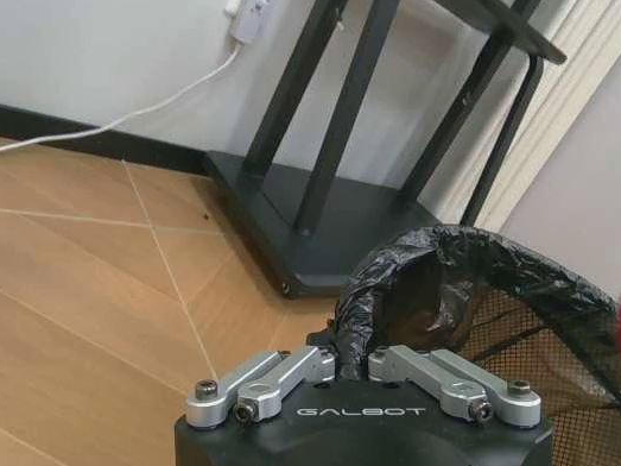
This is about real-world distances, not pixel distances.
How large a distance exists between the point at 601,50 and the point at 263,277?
3.816 ft

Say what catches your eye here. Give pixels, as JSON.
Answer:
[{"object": "white cable", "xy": [84, 133]}]

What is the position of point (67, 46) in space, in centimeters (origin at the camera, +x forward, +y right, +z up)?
(81.7, -42.2, 32.3)

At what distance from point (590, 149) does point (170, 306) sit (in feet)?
4.44

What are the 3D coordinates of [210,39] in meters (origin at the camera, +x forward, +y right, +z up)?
(0.925, -0.196, 0.380)

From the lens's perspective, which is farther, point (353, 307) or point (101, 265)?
point (101, 265)

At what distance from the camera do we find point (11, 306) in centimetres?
56.2

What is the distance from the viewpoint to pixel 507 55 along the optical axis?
1.23 metres

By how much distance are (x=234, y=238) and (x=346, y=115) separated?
32.6 centimetres

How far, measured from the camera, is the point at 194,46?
0.92 metres

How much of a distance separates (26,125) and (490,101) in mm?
1099

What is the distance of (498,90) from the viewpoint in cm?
124.7

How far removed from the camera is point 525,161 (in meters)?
1.44

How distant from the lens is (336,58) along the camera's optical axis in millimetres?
1084

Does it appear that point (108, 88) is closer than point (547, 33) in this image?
Yes

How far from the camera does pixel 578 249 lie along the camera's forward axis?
143.4 centimetres

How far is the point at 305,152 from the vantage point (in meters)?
1.20

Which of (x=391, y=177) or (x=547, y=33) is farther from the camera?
(x=391, y=177)
